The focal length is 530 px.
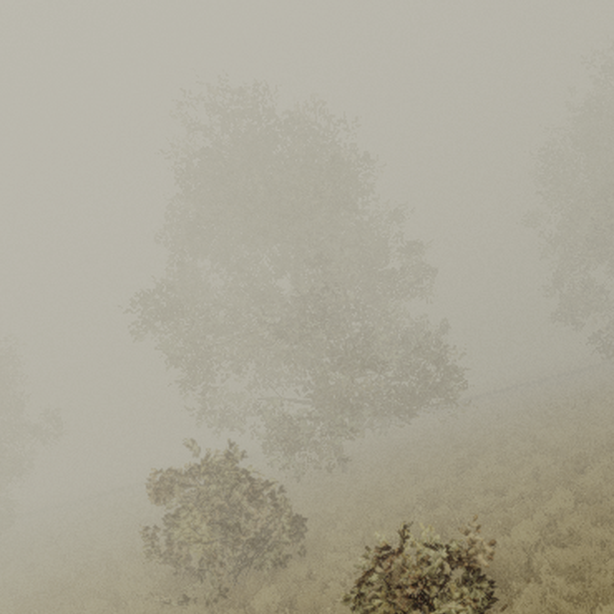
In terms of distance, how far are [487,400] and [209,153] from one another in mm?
29192

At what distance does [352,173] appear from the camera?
23061 millimetres

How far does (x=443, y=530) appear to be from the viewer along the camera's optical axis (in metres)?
12.0

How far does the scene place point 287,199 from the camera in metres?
23.3

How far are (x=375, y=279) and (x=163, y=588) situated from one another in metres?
17.1

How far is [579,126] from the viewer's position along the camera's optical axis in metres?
28.3

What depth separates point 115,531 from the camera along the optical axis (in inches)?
973

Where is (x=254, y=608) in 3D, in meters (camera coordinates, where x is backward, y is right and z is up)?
(-10.80, -1.05, -6.22)

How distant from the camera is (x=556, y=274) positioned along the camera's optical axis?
108 ft

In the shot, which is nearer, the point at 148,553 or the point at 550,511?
the point at 550,511

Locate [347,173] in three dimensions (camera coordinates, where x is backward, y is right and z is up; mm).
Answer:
(-24806, 1964, 6162)

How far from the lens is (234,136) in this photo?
21.9m

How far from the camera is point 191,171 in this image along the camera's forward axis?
23437 mm

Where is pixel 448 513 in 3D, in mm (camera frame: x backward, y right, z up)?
(-13347, 3703, -5361)

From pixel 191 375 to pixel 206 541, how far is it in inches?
497

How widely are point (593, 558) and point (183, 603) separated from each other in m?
9.13

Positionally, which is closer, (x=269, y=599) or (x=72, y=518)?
(x=269, y=599)

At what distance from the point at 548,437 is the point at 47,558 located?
800 inches

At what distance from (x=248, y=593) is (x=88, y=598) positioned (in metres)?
5.44

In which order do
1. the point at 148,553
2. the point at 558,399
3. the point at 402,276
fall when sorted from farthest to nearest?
the point at 558,399 → the point at 402,276 → the point at 148,553

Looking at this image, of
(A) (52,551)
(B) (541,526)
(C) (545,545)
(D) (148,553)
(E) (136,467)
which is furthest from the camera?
(E) (136,467)

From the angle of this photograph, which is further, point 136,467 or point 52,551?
point 136,467
